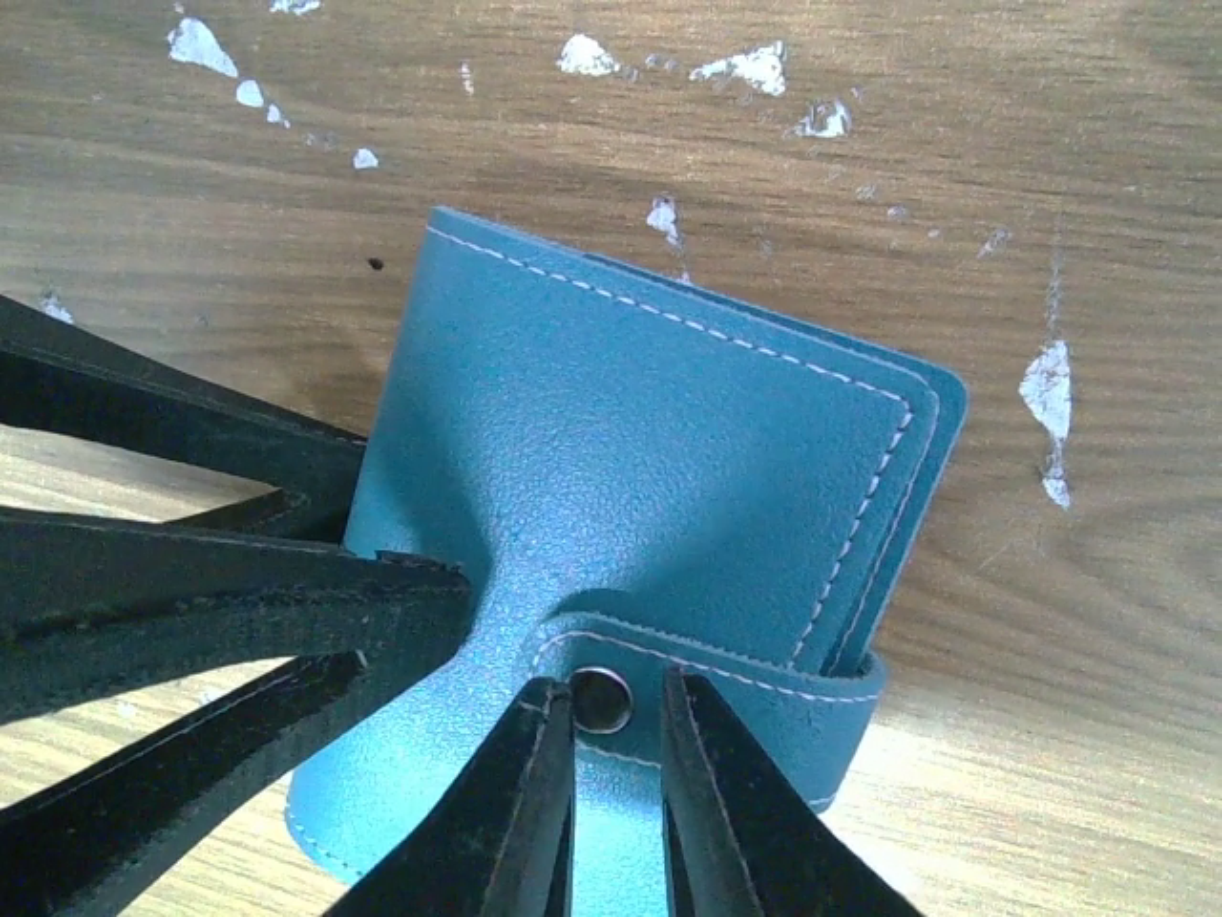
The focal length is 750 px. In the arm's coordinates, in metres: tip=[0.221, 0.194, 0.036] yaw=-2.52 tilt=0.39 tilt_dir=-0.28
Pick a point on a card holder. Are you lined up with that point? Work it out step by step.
Card holder: pixel (669, 472)
Where the gripper would land: (624, 706)
Gap right in the picture ≈ 0.005 m
Gap up in the picture ≈ 0.031 m
Picture right, in the arm's axes = (cos(yaw), sin(yaw)) = (cos(-2.52), sin(-2.52)) = (-0.813, -0.582)
Picture up, in the arm's axes = (-sin(yaw), cos(yaw)) = (0.582, -0.813)
Move = gap right × picture right + gap up × picture up = 0.005 × (-0.813, -0.582) + 0.031 × (0.582, -0.813) = (0.014, -0.028) m
New position = tip + move = (0.221, 0.194) + (0.014, -0.028) = (0.235, 0.166) m
Length of the move = √(0.014² + (-0.028)²) = 0.031 m
Lined up (within 0.02 m)? 0.031 ≥ 0.02, so no
